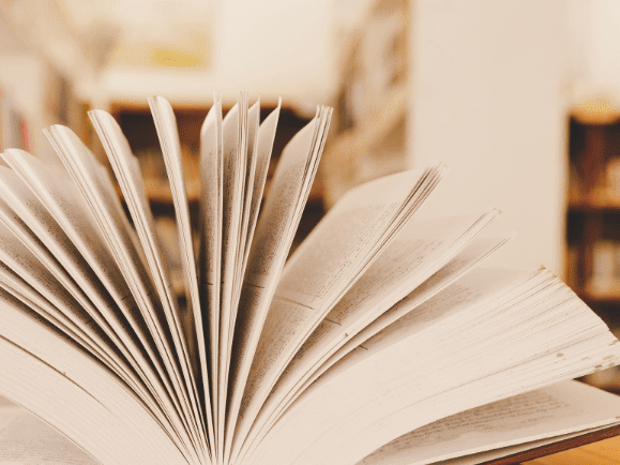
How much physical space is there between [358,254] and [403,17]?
7.08 ft

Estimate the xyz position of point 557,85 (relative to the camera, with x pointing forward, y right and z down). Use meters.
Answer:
(2.01, 0.56, -0.33)

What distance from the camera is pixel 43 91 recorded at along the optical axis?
8.34 ft

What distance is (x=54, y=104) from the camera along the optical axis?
2.73 metres

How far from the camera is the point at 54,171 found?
440 mm

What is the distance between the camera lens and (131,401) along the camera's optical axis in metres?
0.35

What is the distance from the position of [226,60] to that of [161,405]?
5266 millimetres

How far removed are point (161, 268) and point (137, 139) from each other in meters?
4.03

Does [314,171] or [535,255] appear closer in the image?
[314,171]

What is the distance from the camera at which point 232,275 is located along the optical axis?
36 cm

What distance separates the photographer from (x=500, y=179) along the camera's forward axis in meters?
2.00

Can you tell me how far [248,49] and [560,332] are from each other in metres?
5.27

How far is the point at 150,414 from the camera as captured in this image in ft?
1.14

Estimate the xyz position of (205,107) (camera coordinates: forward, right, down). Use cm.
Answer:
(459, -59, -68)

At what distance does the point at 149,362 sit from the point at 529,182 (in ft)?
5.76

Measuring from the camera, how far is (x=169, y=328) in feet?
1.19

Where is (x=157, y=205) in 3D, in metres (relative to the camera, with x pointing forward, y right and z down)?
(3.95, -0.74, -0.13)

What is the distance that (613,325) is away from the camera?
480 centimetres

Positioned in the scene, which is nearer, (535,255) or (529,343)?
(529,343)

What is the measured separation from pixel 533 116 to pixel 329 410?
175 centimetres
